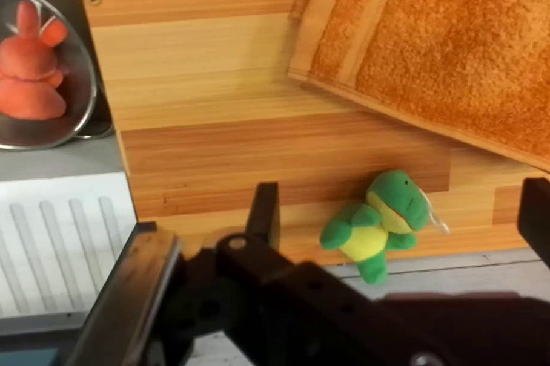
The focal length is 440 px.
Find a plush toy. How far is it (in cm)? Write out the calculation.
Pixel: (19, 92)
Opposite edges: (23, 119), (24, 0)
Apparent size = √((24 - 23)² + (119 - 0)²) = 119 px
Physical size ≈ 8.1 cm
Depth = focal length × physical size / apparent size = 440 × 8.1 / 119 = 29.9 cm
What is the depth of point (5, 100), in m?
0.309
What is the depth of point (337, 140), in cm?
27.2
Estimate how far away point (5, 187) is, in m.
0.272
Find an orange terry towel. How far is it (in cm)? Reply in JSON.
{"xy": [479, 29], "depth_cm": 23.0}
